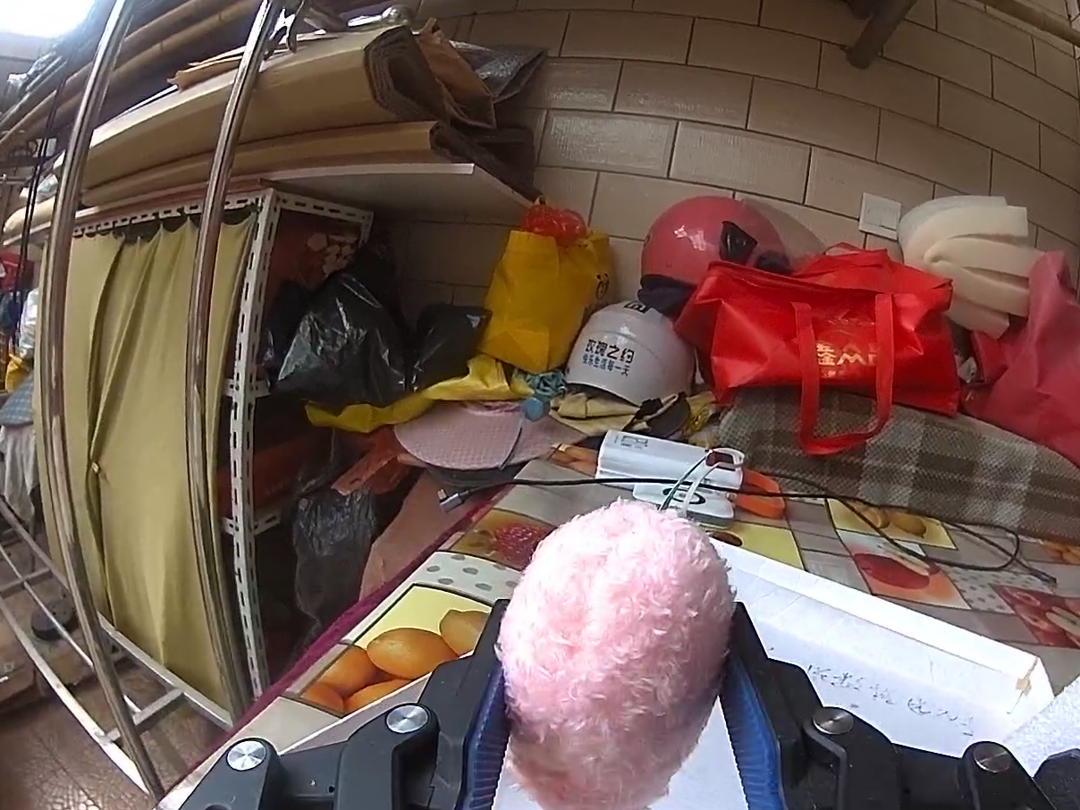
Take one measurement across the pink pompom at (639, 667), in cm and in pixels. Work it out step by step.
Physical size ≈ 4.0 cm
Edges: (498, 638), (718, 684)
Size in pixels = √((718 - 498)² + (684 - 638)²) = 225 px
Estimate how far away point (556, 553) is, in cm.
9.2
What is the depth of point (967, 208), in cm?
66.6
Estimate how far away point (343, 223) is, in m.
0.878
